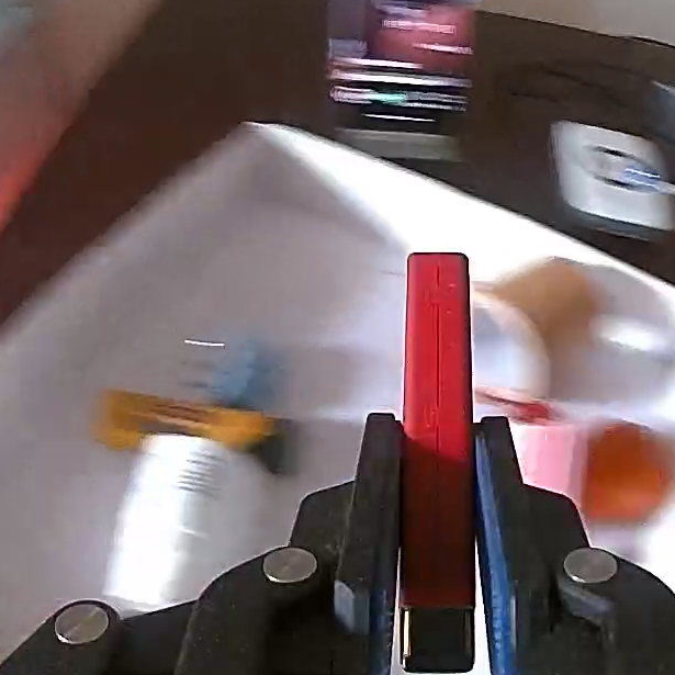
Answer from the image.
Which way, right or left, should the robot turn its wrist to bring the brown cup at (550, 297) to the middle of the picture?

right

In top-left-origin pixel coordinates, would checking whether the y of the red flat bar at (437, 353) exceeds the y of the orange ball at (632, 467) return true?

no

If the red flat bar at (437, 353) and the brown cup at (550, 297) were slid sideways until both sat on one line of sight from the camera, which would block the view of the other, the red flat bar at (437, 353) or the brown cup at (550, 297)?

the red flat bar

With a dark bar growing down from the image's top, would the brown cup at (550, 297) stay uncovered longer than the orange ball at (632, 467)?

no

